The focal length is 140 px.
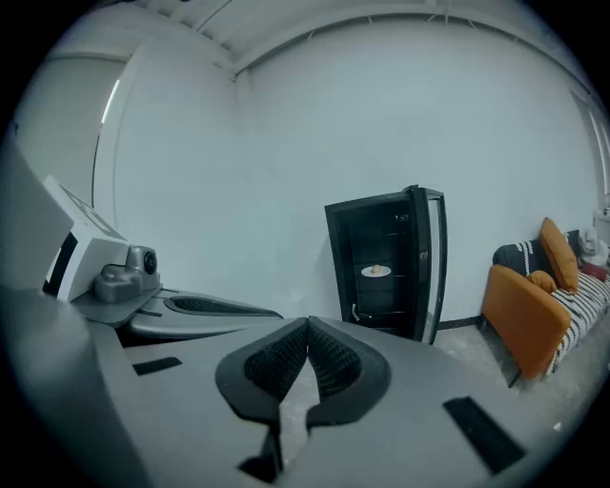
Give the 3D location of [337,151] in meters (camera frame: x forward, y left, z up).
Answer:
(0.853, -0.210, 0.623)

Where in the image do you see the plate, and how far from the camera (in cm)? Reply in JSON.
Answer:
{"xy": [384, 273], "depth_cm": 68.9}

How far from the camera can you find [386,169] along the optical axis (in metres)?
0.765

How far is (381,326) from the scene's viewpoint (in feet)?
2.816

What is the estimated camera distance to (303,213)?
3.399 feet

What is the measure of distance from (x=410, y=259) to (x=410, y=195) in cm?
28.7

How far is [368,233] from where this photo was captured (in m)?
0.832

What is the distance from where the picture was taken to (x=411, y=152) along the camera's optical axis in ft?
2.220

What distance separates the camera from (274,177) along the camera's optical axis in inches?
42.00

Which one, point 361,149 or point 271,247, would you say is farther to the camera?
point 271,247

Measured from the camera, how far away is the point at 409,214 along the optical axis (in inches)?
20.27

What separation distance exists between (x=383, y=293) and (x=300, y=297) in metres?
0.670

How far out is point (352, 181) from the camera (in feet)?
2.839

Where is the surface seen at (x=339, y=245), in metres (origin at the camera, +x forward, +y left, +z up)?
(0.658, -0.155, -0.006)

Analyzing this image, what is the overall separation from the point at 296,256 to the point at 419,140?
1.178 meters

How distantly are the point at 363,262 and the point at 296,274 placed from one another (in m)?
0.540

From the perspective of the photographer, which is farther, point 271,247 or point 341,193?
point 271,247

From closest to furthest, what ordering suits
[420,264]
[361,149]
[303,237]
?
1. [420,264]
2. [361,149]
3. [303,237]
